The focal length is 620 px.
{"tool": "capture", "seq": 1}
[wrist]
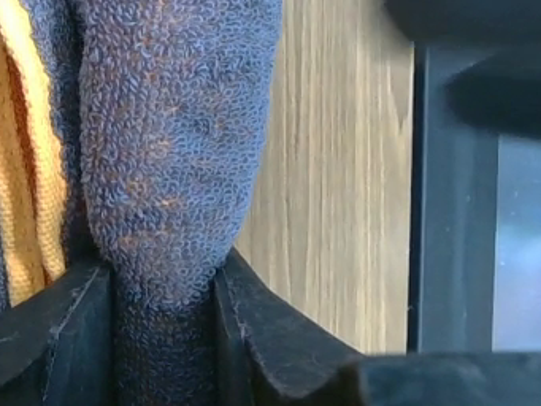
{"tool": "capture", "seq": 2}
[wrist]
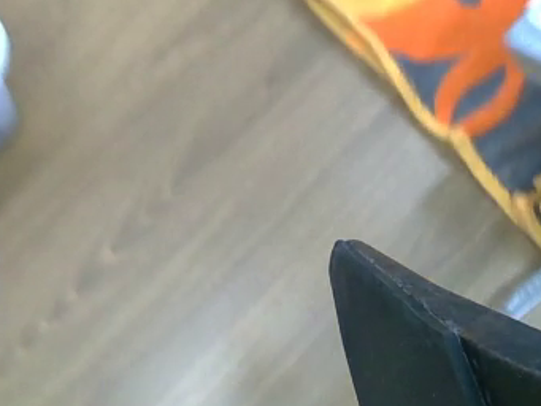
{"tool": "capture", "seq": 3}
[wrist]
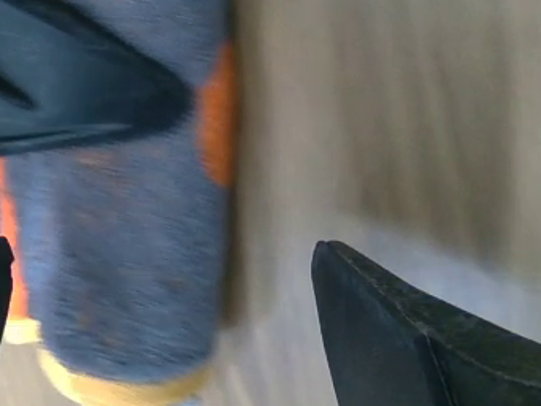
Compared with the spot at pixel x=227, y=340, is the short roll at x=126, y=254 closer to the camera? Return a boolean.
True

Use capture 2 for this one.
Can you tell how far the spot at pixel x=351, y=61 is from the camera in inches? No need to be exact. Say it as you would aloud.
Seventeen inches

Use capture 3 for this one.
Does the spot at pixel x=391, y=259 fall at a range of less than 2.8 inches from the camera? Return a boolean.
False

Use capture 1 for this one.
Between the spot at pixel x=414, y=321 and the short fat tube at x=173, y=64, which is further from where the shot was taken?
The spot at pixel x=414, y=321

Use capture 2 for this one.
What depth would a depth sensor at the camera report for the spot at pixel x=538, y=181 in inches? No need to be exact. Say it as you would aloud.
Fourteen inches

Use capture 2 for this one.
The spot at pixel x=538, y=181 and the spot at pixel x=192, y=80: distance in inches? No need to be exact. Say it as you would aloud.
Nine inches

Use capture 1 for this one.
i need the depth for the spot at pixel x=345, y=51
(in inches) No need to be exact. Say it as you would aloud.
Ten inches

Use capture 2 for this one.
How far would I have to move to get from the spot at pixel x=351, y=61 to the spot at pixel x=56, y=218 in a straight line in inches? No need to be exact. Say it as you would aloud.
Nine inches

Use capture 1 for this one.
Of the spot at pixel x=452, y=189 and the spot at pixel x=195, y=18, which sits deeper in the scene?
The spot at pixel x=452, y=189

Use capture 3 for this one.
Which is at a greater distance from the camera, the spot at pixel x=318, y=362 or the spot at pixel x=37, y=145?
The spot at pixel x=318, y=362

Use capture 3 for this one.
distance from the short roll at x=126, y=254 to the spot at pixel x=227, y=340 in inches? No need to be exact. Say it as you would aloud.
Two inches

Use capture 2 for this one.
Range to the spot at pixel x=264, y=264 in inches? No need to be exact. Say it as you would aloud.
Sixteen inches

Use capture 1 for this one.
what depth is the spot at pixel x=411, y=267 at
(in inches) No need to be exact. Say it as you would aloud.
Thirteen inches

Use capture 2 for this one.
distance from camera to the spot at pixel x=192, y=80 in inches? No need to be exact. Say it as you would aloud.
Seventeen inches

